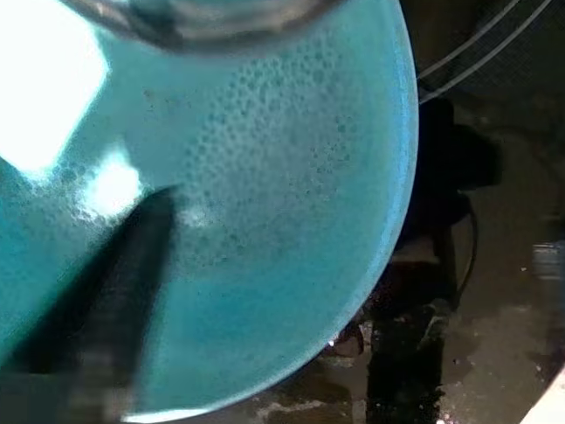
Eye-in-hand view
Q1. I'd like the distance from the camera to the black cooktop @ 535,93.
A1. 14.3 centimetres

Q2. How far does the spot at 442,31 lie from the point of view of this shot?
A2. 13.8 centimetres

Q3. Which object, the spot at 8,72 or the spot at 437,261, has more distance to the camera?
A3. the spot at 437,261

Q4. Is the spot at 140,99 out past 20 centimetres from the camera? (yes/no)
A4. no

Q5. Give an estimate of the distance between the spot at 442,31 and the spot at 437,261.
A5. 6.2 centimetres

